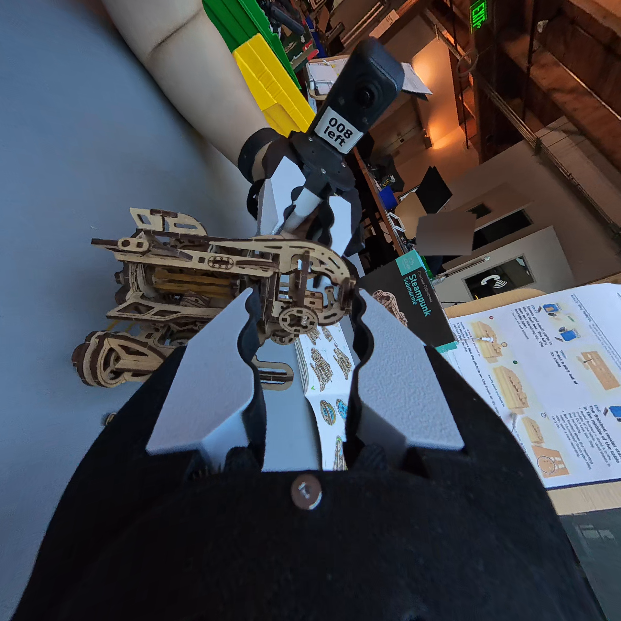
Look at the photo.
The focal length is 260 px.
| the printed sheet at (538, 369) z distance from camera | 0.440 m |
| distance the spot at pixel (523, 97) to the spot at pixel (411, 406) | 6.419 m |
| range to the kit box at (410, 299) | 0.486 m |
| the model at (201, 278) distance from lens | 0.145 m |
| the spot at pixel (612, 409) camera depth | 0.393 m |
